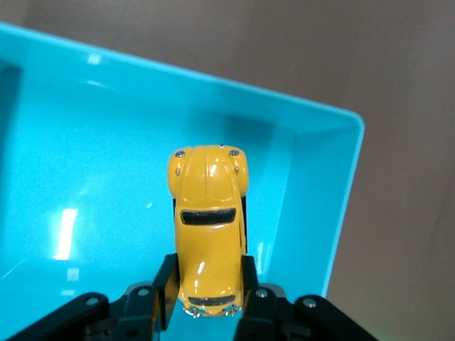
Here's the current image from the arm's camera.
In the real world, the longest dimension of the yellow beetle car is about 95 mm.
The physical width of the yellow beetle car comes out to 39 mm.
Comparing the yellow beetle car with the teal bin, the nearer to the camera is the yellow beetle car.
